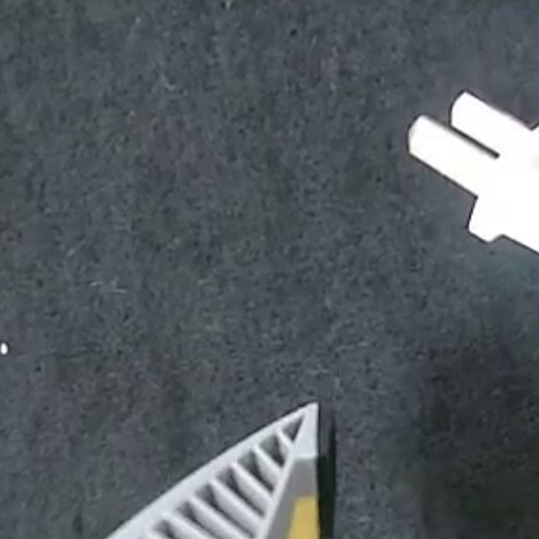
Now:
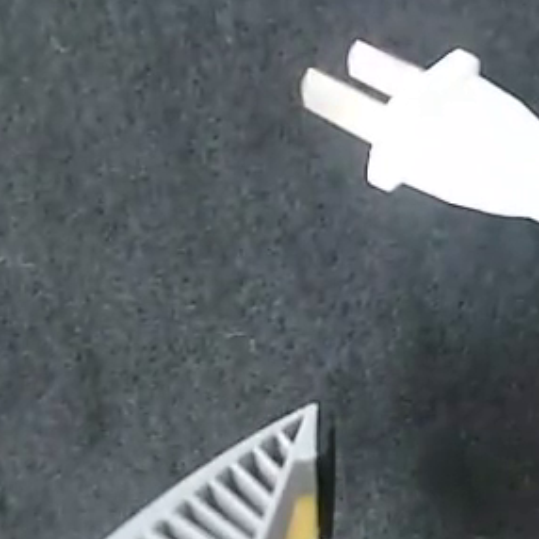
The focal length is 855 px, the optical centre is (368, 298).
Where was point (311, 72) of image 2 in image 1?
[422, 123]
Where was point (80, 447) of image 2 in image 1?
[160, 471]
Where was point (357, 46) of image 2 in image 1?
[463, 100]
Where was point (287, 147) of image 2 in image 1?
[383, 194]
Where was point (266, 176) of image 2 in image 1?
[361, 220]
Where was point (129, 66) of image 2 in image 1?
[233, 107]
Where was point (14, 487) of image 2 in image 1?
[91, 506]
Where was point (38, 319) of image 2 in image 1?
[127, 344]
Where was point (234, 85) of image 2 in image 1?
[335, 131]
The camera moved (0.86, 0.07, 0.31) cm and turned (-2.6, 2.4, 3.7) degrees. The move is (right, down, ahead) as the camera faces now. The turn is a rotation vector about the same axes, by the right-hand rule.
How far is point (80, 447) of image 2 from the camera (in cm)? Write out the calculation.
Same point in image 1: (160, 471)
Lens distortion: small
Without the rotation = (160, 471) rotated by (2.6, -2.4, -3.7) degrees = (134, 447)
Disparity in x = 134 - 80 = 54 px
Pixels from centre = 134 - 368 = -234 px
Depth = (focal length · move right - pixels from centre · move ahead) / disparity = (855 · 0.86 - (-234) · 0.31) / 54 = (735.3 - (-72.54)) / 54 = 807.84 / 54 = 15.0 cm
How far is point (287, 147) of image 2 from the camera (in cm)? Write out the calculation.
Same point in image 1: (383, 194)
Lens distortion: small
Without the rotation = (383, 194) rotated by (2.6, -2.4, -3.7) degrees = (339, 155)
Disparity in x = 339 - 287 = 52 px
Pixels from centre = 339 - 368 = -29 px
Depth = (focal length · move right - pixels from centre · move ahead) / disparity = (855 · 0.86 - (-29) · 0.31) / 52 = (735.3 - (-8.99)) / 52 = 744.29 / 52 = 14.3 cm
